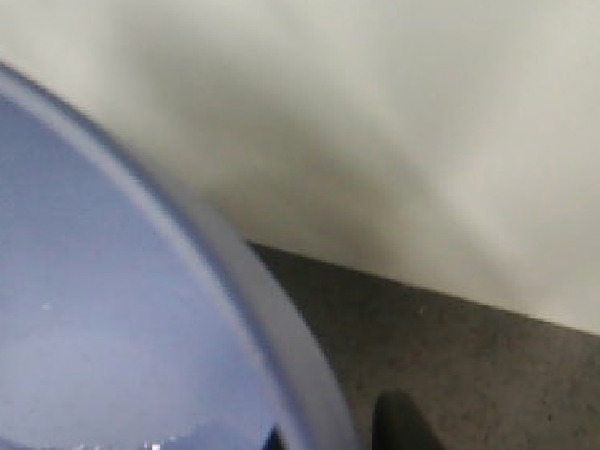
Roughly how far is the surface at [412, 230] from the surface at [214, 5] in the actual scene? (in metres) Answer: Approximately 0.128m.
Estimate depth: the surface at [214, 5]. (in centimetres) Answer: 27.2cm, roughly.
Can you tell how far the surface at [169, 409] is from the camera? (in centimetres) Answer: It's 14.9cm away.
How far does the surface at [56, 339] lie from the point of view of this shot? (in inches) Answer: About 6.0in.
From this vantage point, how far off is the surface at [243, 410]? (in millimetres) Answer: It's 139mm away.
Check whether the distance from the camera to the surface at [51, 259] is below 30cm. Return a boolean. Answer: true
